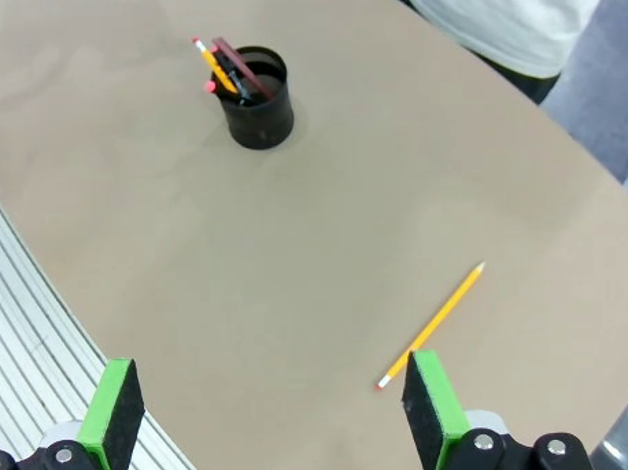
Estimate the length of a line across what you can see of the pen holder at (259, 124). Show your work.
Actual span ≈ 12.0 cm
Edge pixels: (244, 47), (262, 148)
Span in pixels = √((262 − 244)² + (148 − 47)²) = 103 px
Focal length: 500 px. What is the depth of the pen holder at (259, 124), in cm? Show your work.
Distance from the camera = focal length × actual span ÷ span in pixels = 500 × 12.0 ÷ 103 = 58.3 cm
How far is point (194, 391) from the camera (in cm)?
51.8
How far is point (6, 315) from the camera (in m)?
0.716
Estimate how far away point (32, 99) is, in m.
0.669
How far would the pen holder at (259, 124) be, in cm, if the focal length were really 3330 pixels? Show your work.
Distance from the camera = focal length × actual span ÷ span in pixels = 3330 × 12.0 ÷ 103 = 388.0 cm
